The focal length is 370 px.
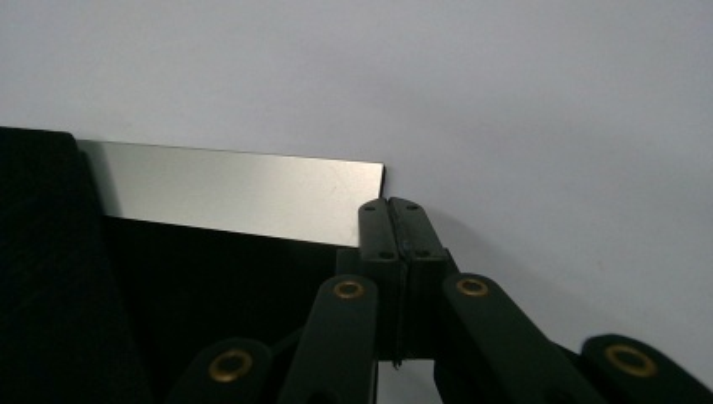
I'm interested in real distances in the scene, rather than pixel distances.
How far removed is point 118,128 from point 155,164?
2.8 centimetres

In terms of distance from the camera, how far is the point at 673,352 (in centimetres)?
9.8

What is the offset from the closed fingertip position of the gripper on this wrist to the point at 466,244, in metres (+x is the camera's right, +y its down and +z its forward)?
(0.026, 0.007, 0.002)

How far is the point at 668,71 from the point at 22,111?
0.836 feet

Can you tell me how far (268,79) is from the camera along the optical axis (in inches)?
5.72

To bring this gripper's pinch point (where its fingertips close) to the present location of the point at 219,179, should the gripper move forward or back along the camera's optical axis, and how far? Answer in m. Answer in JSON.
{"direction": "forward", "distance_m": 0.019}

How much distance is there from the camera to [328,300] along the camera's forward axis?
6.6cm

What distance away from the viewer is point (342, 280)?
2.84 inches

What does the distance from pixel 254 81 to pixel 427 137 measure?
2.85 inches

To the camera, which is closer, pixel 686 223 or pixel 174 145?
pixel 686 223

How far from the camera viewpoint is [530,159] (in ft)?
0.397

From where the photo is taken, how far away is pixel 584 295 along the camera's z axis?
0.346 feet

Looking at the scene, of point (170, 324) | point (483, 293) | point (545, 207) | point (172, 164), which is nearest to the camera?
point (483, 293)

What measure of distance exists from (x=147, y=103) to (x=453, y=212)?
129 mm

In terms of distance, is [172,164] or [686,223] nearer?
[686,223]

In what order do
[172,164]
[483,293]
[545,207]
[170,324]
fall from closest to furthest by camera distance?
[483,293] → [170,324] → [545,207] → [172,164]

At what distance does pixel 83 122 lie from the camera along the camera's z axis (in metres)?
0.151

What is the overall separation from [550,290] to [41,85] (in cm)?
21.9

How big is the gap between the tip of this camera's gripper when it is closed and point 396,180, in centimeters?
1.9

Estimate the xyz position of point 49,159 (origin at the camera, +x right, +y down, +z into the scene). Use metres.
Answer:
(-0.102, -0.014, 0.121)

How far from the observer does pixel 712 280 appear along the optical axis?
0.103m

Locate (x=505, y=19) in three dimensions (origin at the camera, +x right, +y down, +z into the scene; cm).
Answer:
(5.8, -7.1, 14.1)

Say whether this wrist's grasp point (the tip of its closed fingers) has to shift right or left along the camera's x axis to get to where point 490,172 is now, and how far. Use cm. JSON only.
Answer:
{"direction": "right", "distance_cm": 3.6}

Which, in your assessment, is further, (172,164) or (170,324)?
(172,164)

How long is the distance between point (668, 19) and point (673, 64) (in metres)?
0.020

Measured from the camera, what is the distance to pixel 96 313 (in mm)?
115

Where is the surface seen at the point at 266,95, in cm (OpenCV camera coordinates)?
(-3.5, -4.2, 14.3)
